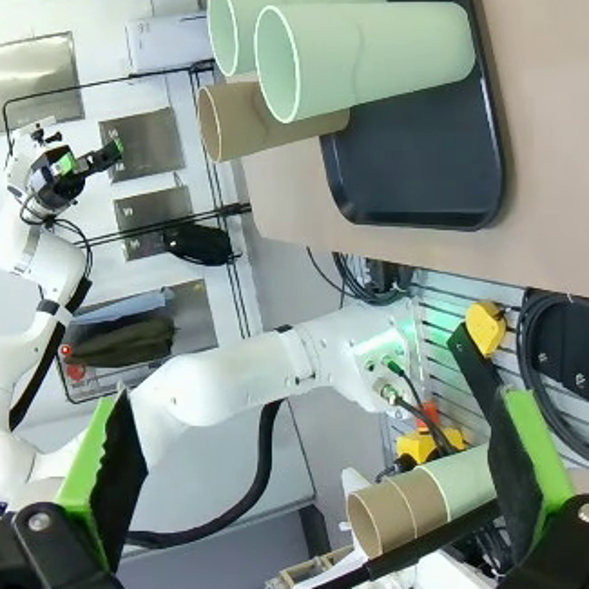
How wide do my fingers need to spread to hold the mint green cup at (327,55)?
72 mm
Please report the distance between the lens and the tray.
629 mm
Looking at this picture, how long is the mint green cup at (327,55)?
170 mm
Camera-to-mint green cup at (327,55) range?
438 mm
